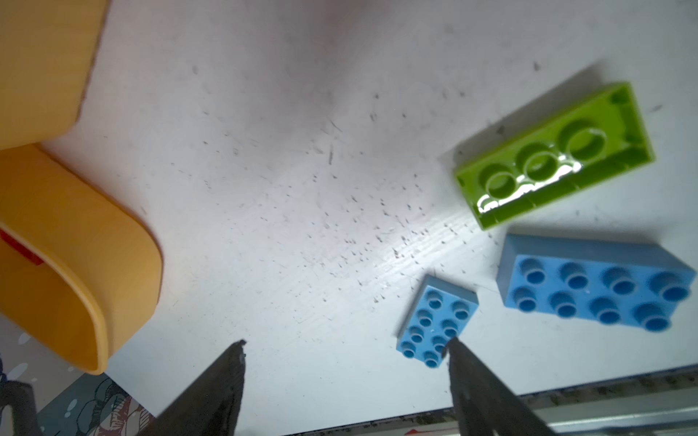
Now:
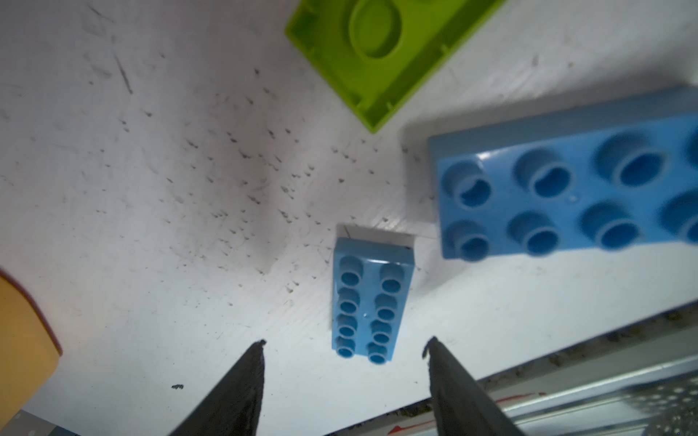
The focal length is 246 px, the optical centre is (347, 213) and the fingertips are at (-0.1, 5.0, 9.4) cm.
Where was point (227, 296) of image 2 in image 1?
[325, 294]
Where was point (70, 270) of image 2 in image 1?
[212, 248]
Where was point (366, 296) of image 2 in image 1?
[436, 317]
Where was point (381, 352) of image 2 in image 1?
[435, 359]
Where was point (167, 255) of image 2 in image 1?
[295, 256]
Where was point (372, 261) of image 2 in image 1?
[449, 295]
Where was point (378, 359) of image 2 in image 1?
[432, 363]
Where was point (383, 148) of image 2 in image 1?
[477, 232]
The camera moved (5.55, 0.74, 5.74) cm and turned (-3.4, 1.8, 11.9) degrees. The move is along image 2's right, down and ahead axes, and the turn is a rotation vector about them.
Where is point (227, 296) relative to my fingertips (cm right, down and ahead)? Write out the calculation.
In image 1: (325, 294)
Lens distortion: small
With the camera's turn undone = (325, 294) rotated by (3.4, -1.8, -11.9) degrees = (333, 282)
Shift in x = 333 − 227 = 106 px
Pixels from centre = 333 − 347 = -14 px
Depth = (focal length × move right − pixels from centre × move ahead) ÷ shift = (246 × 5.55 − (-14) × 5.74) ÷ 106 = (1365.3 − (-80.36)) ÷ 106 = 1445.66 ÷ 106 = 13.6 cm
Right of the camera ≈ -6.7 cm
Down from the camera ≈ 4.4 cm
From the fingertips = (right, down, depth) − fingertips = (-6.7, 4.4, 13.6) − (-0.1, 5.0, 9.4) = (-6.6, -0.6, 4.2) cm
Is that point where the fingertips would close? no
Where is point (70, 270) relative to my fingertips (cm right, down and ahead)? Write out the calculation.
In image 1: (212, 248)
Lens distortion: small
With the camera's turn undone = (212, 248) rotated by (3.4, -1.8, -11.9) degrees = (212, 262)
Shift in x = 212 − 70 = 142 px
Pixels from centre = 212 − 347 = -135 px
Depth = (focal length × move right − pixels from centre × move ahead) ÷ shift = (246 × 5.55 − (-135) × 5.74) ÷ 142 = (1365.3 − (-774.9)) ÷ 142 = 2140.2 ÷ 142 = 15.1 cm
Right of the camera ≈ -17.1 cm
Down from the camera ≈ 3.3 cm
From the fingertips = (right, down, depth) − fingertips = (-17.1, 3.3, 15.1) − (-0.1, 5.0, 9.4) = (-17.0, -1.7, 5.7) cm
Is that point where the fingertips would close? no
